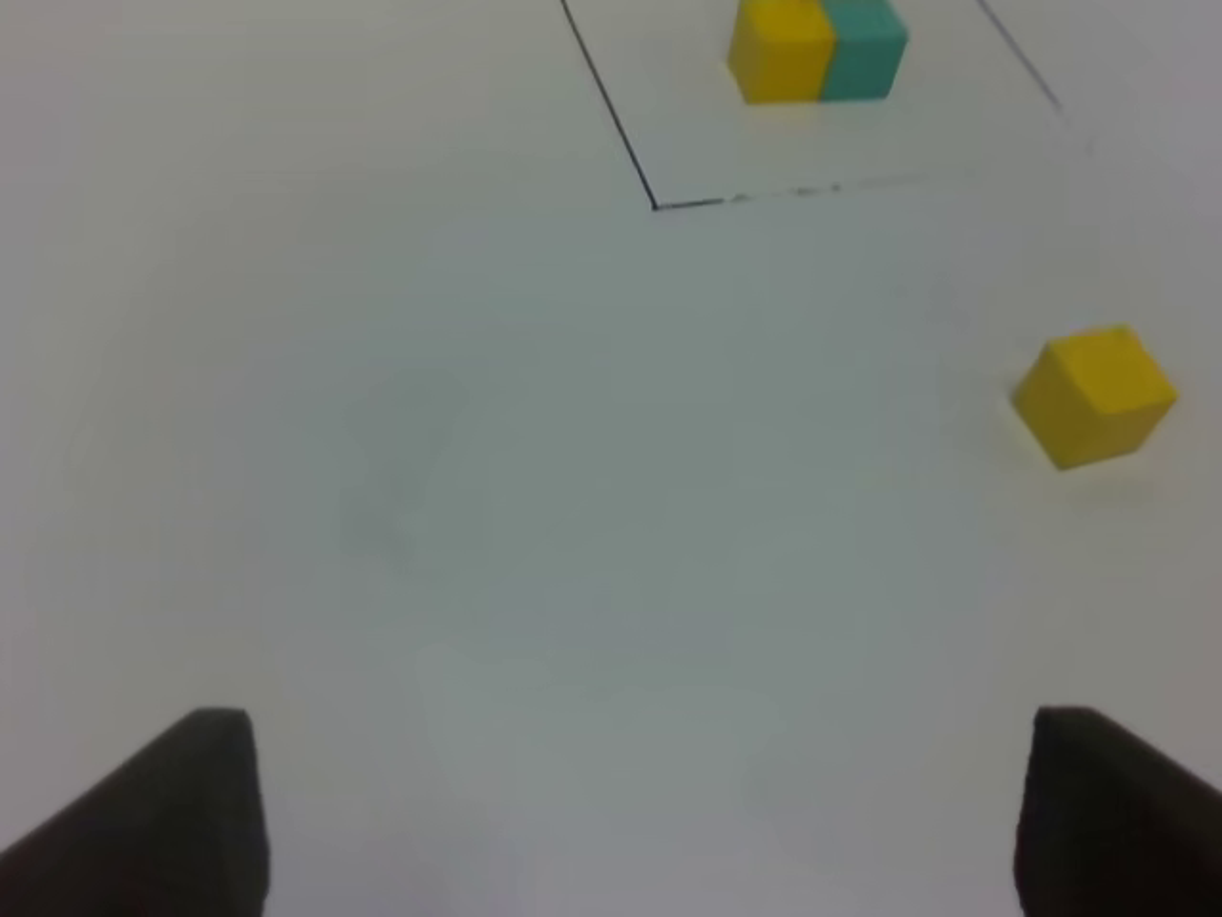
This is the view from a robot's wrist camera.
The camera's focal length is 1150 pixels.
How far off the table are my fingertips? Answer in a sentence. The tips are 24.3 centimetres up.
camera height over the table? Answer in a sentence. It's 36.0 centimetres up.
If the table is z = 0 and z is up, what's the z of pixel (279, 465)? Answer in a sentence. It's 0.0 centimetres up.
